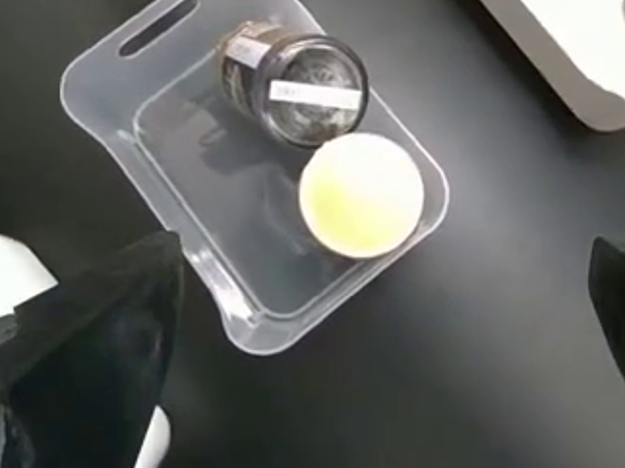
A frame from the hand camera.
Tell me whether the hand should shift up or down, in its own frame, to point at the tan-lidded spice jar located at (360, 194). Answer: down
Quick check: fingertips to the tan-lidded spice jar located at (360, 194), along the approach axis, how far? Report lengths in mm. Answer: roughly 169 millimeters
